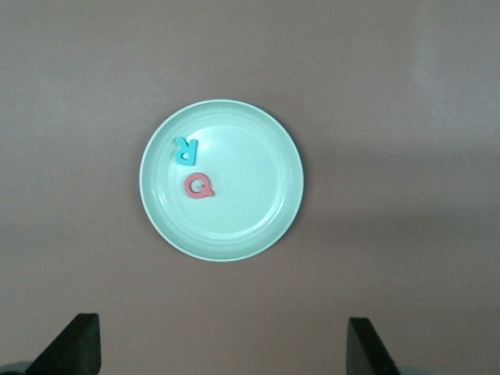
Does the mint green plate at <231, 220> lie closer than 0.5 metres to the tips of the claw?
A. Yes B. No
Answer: A
